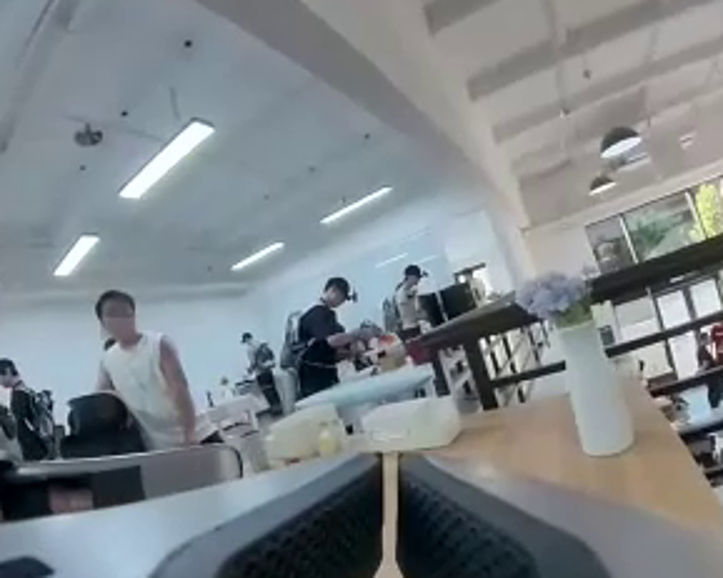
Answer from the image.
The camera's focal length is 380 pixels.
which farther the spot at pixel (476, 166) or the vase at pixel (601, 391) = The spot at pixel (476, 166)
the spot at pixel (449, 243) depth (from camera) = 5.98 meters
the spot at pixel (361, 111) z-depth = 4.57 meters
viewer distance to the spot at pixel (151, 193) = 4.79 meters
